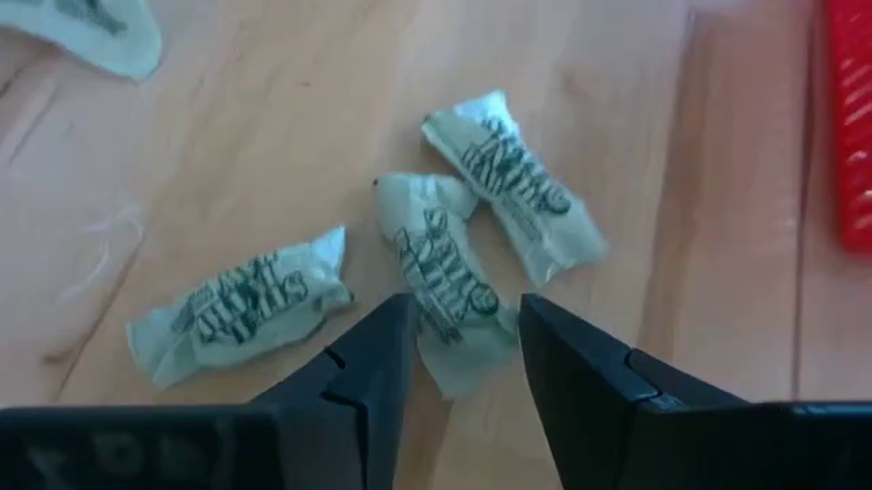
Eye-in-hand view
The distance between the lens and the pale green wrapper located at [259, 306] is 10.2 cm.
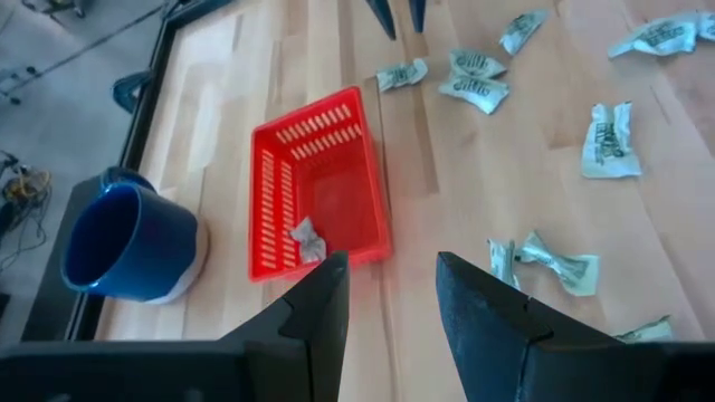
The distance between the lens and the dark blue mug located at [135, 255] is 30.8 cm.
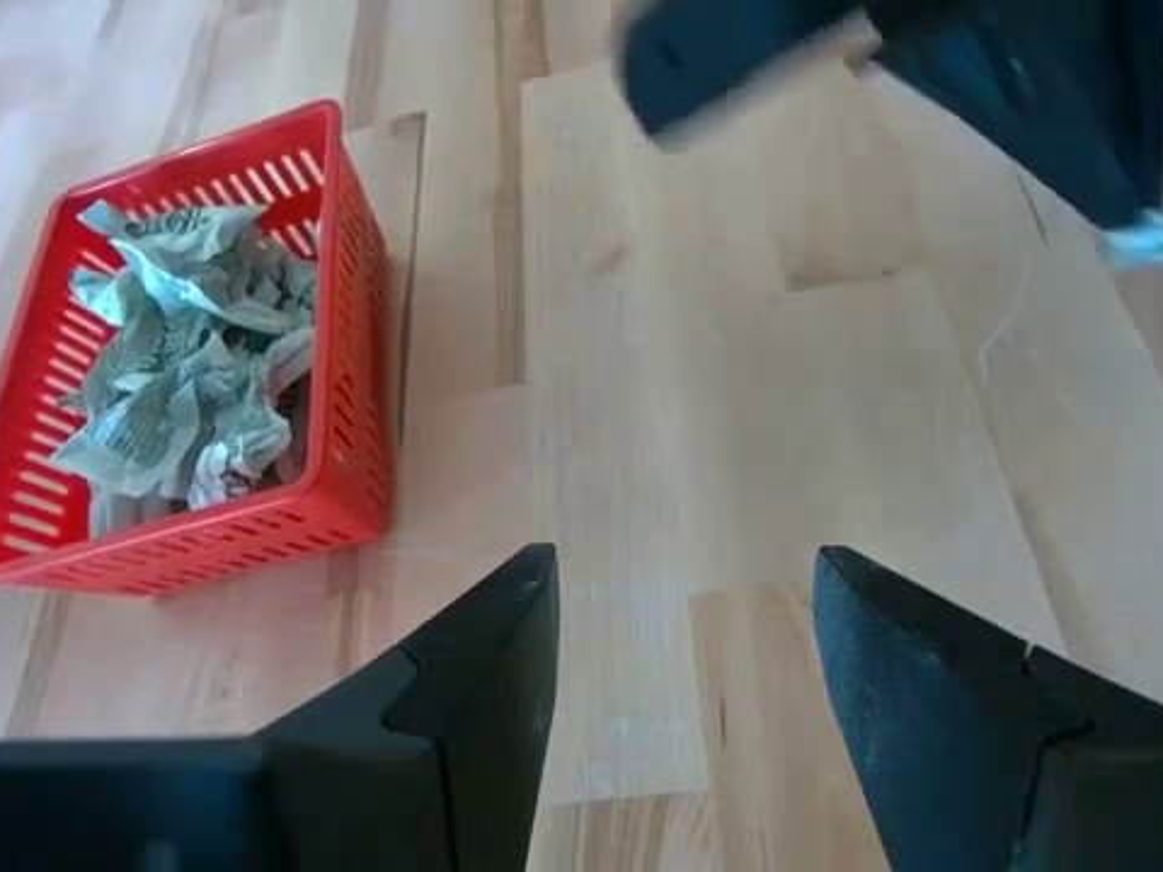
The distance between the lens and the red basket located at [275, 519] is 20.2 cm.
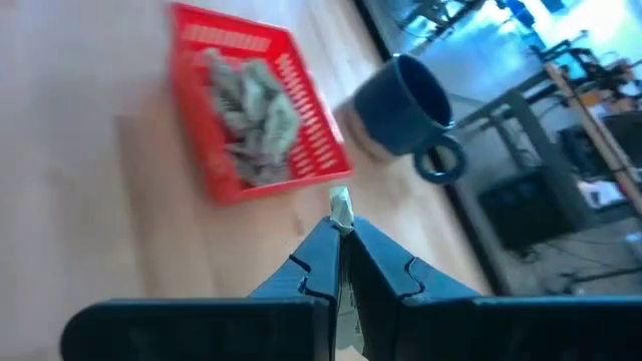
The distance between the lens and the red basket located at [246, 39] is 28.1 cm.
